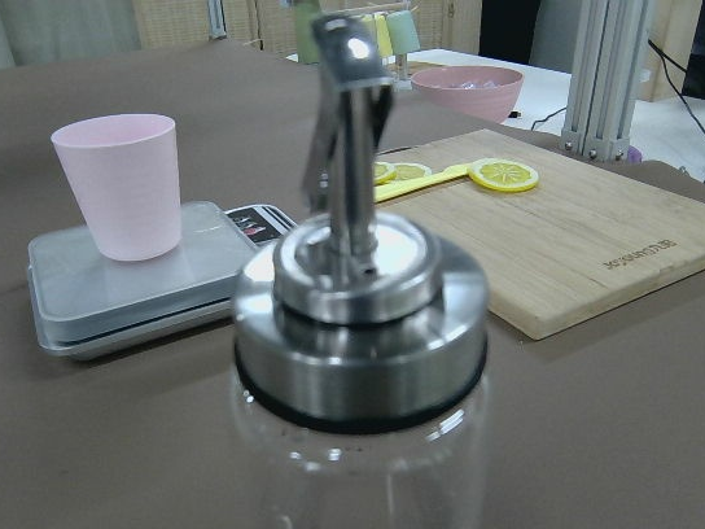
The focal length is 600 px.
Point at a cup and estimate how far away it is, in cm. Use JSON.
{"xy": [118, 158], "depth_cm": 35.7}
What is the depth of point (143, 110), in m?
0.941
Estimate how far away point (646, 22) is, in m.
0.555
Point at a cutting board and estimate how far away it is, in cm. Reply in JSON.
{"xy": [573, 246], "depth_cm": 44.4}
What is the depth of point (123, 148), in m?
0.355
